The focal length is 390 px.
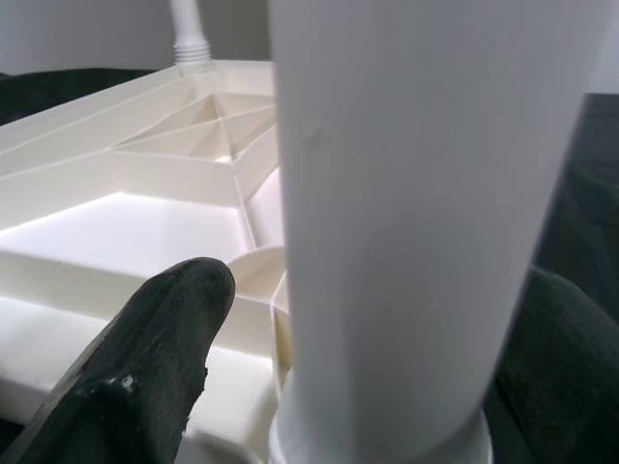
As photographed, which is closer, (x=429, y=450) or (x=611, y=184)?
(x=429, y=450)

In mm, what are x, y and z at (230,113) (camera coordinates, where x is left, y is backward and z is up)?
(73, -367, 107)

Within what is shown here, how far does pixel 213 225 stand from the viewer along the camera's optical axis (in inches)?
8.53

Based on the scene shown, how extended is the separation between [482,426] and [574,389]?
0.067 feet

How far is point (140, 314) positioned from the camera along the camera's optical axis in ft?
0.22

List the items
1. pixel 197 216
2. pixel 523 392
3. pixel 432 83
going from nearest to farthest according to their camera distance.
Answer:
pixel 432 83, pixel 523 392, pixel 197 216

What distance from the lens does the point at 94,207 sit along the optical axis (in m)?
0.24

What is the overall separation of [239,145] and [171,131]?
2.03 inches

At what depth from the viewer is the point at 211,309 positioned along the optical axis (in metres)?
0.08

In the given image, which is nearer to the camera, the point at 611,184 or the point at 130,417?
the point at 130,417

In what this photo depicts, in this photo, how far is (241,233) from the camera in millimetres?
206

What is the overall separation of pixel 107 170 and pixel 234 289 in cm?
19.6

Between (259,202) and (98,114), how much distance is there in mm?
203

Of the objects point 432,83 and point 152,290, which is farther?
point 152,290

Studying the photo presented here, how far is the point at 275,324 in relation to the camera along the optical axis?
11.9cm

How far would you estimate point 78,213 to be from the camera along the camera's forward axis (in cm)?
23.9

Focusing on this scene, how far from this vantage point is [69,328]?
152mm

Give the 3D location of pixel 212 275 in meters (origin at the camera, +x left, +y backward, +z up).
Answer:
(0.021, -0.087, -0.011)

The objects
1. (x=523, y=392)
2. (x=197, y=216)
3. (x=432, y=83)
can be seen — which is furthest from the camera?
(x=197, y=216)

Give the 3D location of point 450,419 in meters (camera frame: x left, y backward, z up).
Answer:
(-0.023, -0.065, -0.032)

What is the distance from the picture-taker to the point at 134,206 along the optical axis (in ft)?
0.79

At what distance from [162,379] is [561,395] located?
0.07 metres
